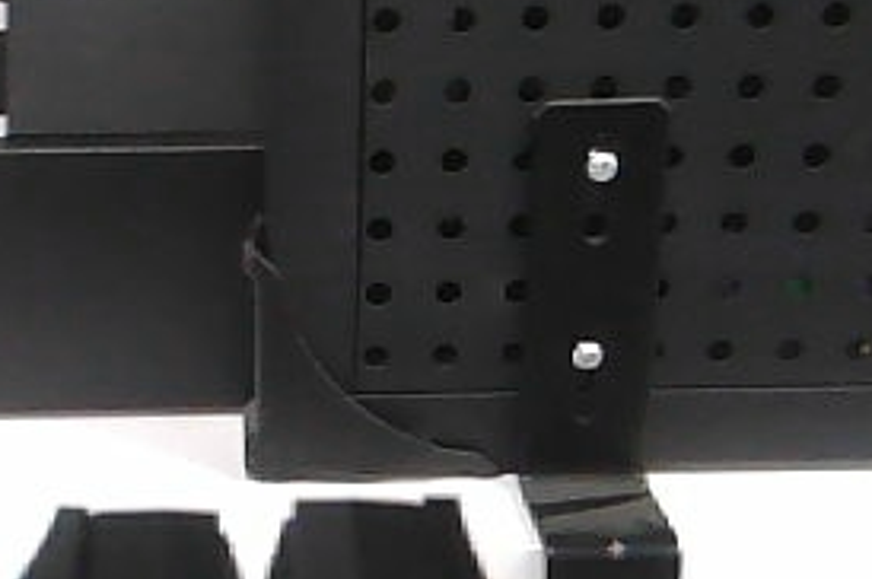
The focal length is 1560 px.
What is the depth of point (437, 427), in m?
0.37
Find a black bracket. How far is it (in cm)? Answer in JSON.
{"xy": [596, 151], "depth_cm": 34.4}
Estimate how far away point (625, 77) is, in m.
0.34
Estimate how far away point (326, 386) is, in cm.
36.5
